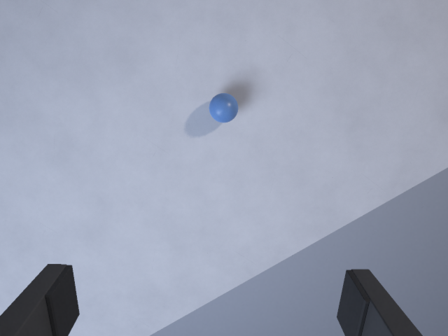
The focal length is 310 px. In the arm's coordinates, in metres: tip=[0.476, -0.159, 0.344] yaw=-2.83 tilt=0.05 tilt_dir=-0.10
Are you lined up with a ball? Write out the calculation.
Ball: at (223, 108)
Going straight down, the gripper lands at: (224, 128)
Error right in the picture ≈ -0.002 m
Error up in the picture ≈ 0.031 m
Picture right, in the arm's axes = (cos(yaw), sin(yaw)) = (cos(-2.83), sin(-2.83)) = (-0.952, -0.307)
Picture up, in the arm's axes = (-sin(yaw), cos(yaw)) = (0.307, -0.952)
Move = error right · picture right + error up · picture up = -0.002 · (-0.952, -0.307) + 0.031 · (0.307, -0.952) = (0.011, -0.029) m
New position = tip + move = (0.476, -0.159) + (0.011, -0.029) = (0.487, -0.188) m
Distance to move = √(0.011² + (-0.029)²) = 0.031 m
Lined up (within 0.02 m)? 0.031 ≥ 0.02, so no
